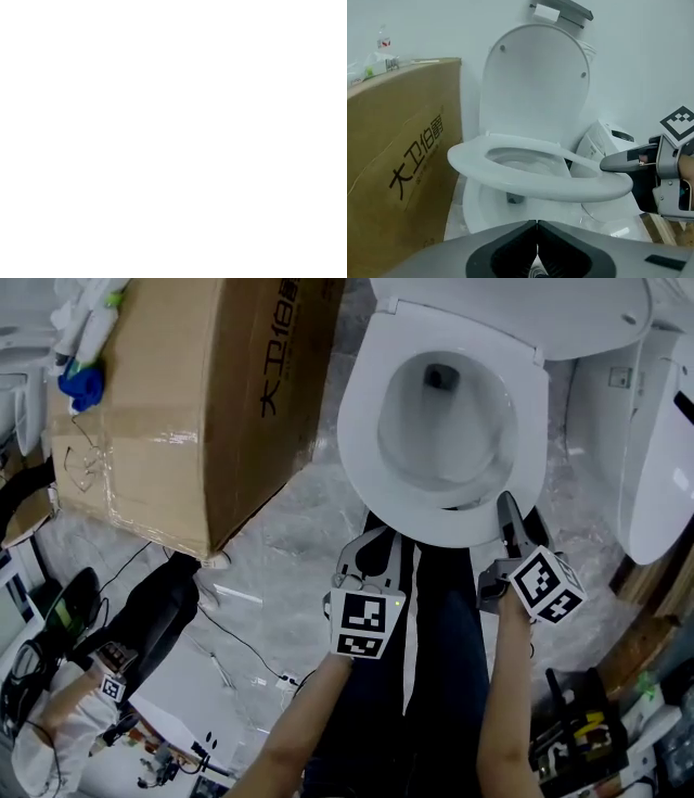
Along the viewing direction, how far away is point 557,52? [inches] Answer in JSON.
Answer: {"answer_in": 13.6}
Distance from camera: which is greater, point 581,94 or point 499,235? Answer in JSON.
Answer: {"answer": "point 581,94"}
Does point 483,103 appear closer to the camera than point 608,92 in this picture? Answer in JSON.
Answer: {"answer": true}
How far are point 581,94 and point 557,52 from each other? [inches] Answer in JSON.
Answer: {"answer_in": 6.5}
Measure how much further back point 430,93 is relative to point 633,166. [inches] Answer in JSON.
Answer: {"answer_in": 9.5}
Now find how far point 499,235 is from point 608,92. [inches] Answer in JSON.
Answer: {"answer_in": 38.2}
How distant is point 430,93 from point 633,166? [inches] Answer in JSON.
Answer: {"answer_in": 22.5}
